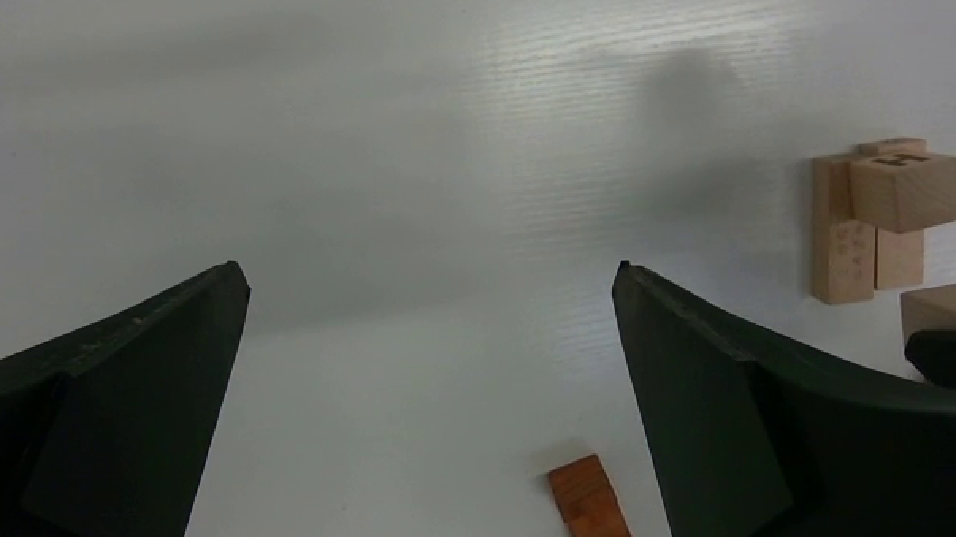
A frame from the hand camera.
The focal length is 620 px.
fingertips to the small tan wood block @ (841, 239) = 254 millimeters
